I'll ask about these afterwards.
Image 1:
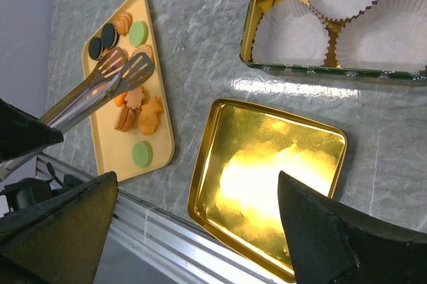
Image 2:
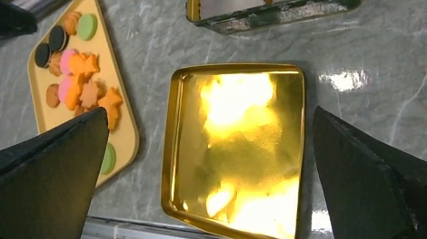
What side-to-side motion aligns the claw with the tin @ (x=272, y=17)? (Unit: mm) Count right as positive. 55
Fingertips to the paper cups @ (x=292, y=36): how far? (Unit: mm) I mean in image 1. 229
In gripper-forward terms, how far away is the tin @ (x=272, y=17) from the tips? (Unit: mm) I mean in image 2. 185
